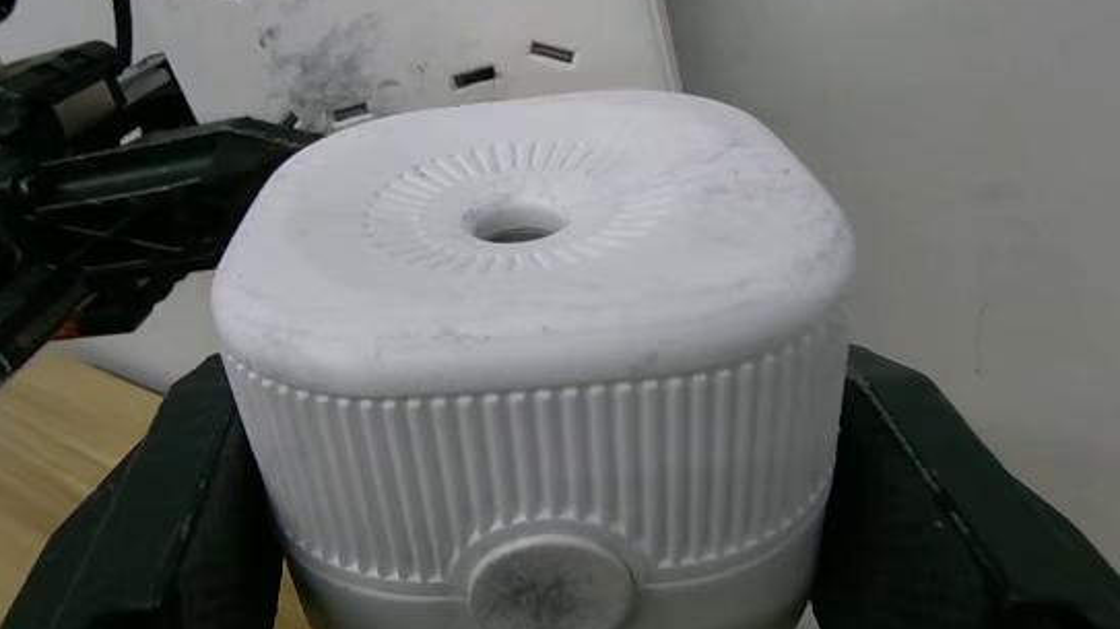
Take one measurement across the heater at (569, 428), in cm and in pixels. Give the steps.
Physical size ≈ 5.1 cm
Edges: (244, 428), (838, 428)
Size in the image = 838 − 244 = 594 px
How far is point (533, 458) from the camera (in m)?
0.061
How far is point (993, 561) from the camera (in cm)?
5.8
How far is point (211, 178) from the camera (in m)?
0.157
